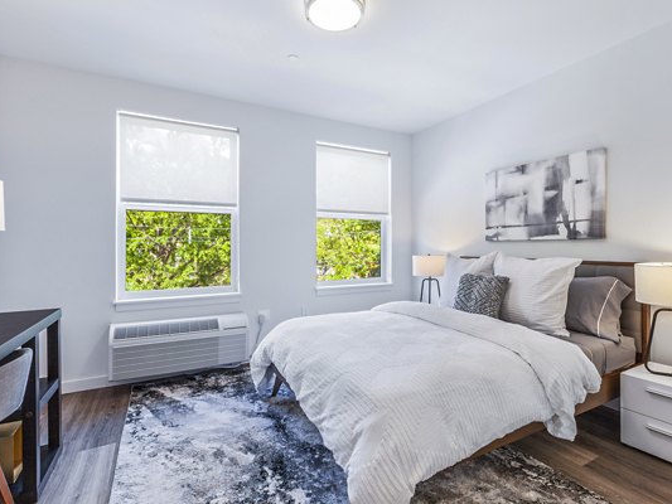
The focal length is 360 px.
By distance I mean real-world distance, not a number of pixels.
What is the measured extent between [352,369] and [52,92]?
3.22 metres

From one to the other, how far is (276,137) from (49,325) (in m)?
2.55

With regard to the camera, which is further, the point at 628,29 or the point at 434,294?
the point at 434,294

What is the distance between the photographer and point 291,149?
384cm

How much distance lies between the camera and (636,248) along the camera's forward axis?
2447 mm

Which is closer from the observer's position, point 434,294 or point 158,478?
point 158,478

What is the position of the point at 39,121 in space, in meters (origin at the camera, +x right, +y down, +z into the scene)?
(-2.33, -1.03, 2.90)

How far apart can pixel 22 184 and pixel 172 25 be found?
173 cm

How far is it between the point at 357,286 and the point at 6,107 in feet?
11.3

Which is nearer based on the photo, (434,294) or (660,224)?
(660,224)

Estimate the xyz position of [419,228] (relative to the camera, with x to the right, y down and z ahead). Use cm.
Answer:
(105, -29, 447)

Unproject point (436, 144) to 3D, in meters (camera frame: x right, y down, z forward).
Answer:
(1.19, -1.27, 4.20)

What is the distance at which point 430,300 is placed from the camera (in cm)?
426

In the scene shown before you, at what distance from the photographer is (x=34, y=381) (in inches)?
68.8

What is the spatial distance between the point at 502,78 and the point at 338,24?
5.54ft

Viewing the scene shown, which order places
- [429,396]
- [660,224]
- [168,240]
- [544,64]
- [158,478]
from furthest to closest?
[168,240], [544,64], [660,224], [158,478], [429,396]

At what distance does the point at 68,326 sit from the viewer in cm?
299

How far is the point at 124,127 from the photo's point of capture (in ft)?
10.4

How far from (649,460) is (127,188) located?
4.14 metres

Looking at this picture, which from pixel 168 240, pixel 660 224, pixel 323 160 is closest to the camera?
pixel 660 224

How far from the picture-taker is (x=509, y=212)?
329cm

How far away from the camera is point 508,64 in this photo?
282 centimetres

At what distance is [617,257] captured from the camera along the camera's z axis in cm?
256
